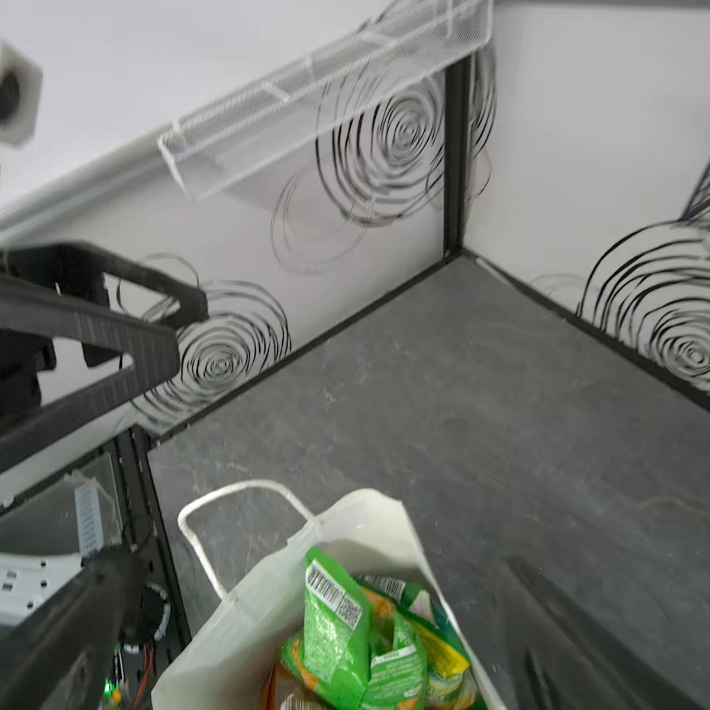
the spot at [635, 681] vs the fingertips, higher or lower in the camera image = lower
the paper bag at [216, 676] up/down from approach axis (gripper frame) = 25.2 cm down
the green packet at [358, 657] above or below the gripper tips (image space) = below
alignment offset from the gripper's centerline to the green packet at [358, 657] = 3.5 cm to the right; 20.6 cm down
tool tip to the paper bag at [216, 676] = 28.2 cm
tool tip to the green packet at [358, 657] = 22.9 cm
